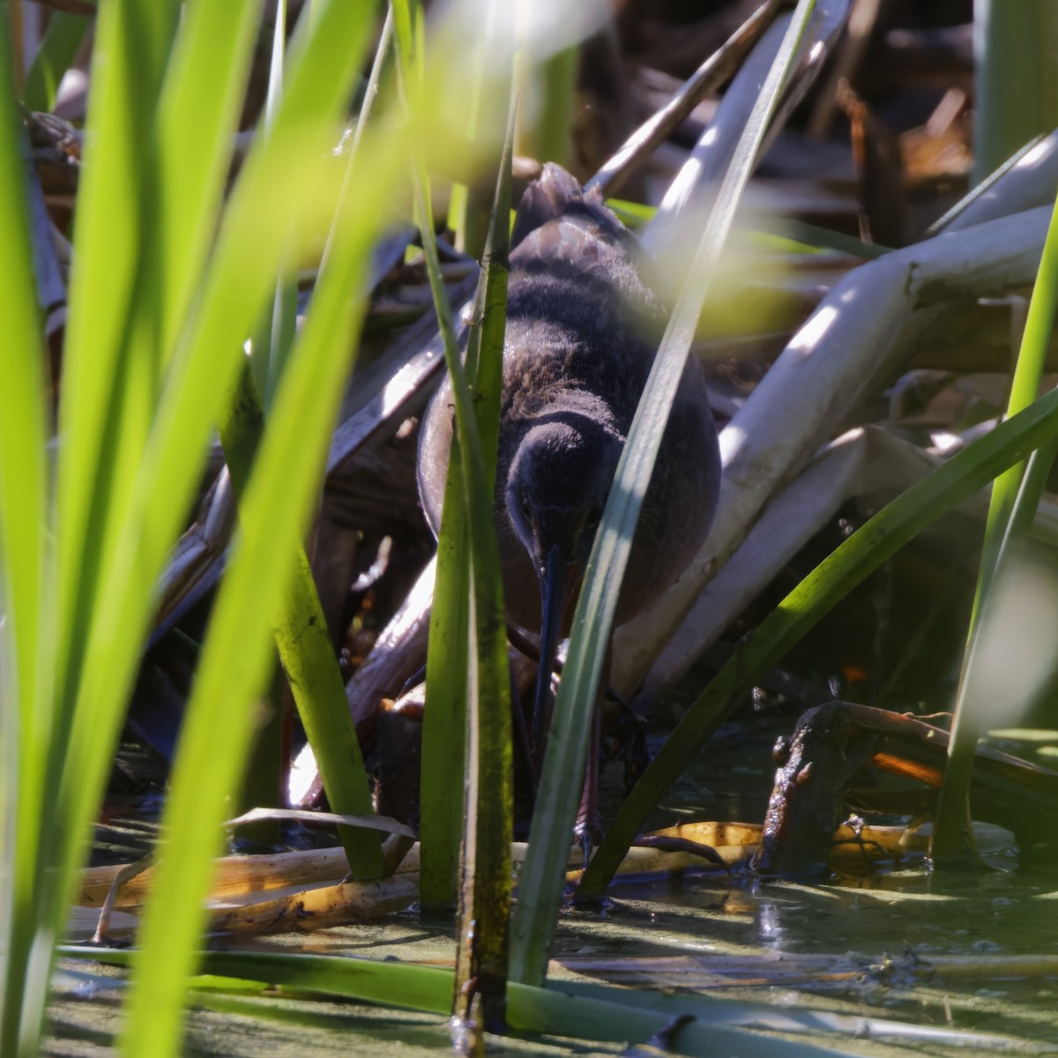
> The bird is how far from the camera? Use cm.
It's roughly 38.2 cm from the lens.
> If you measured from the camera, would the surface at column 889, row 853 or the surface at column 26, row 385 be closer?
The surface at column 26, row 385, I think.
> In terms of depth, which comes first from the camera: the surface at column 920, row 804 or the surface at column 780, row 413?
That's the surface at column 920, row 804.
